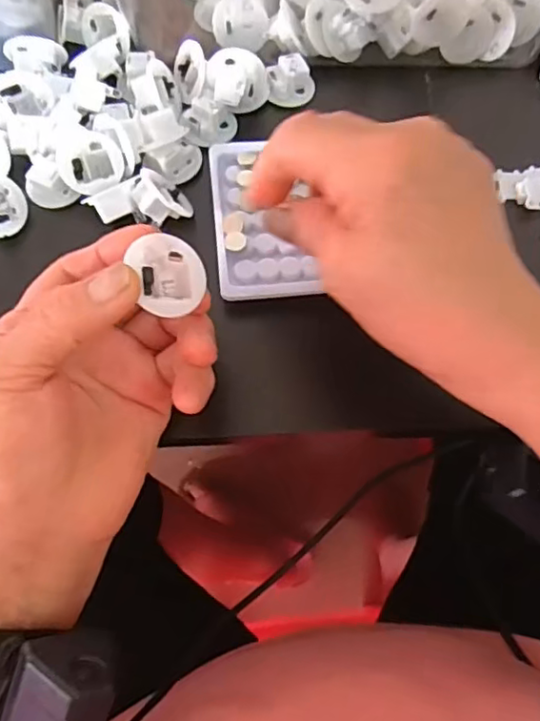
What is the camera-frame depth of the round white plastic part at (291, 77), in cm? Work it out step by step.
Opposite edges: (291, 53), (291, 108)
Actual span parallel to the image plane: about 3.3 cm
Span in the image = 108 - 53 = 55 px
Focal length: about 610 px
Depth = focal length * actual span / span in the image = 610 * 3.3 / 55 = 36.6 cm
